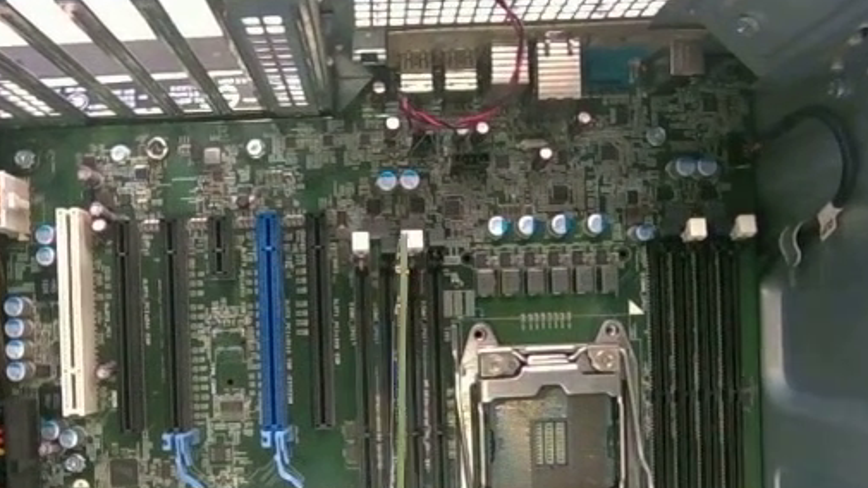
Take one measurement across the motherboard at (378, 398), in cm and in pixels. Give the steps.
Physical span: about 31.2 cm
Edge pixels: (42, 414), (758, 381)
Apparent span = sqrt((758 - 42)^2 + (414 - 381)^2) = 717 px
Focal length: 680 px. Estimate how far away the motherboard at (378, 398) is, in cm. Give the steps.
Depth = focal length * physical span / apparent span = 680 * 31.2 / 717 = 29.6 cm
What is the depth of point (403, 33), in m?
0.259
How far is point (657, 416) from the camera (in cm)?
29.0
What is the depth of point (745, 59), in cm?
24.1
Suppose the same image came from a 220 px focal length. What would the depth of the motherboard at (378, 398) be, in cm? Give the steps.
Depth = focal length * physical span / apparent span = 220 * 31.2 / 717 = 9.6 cm
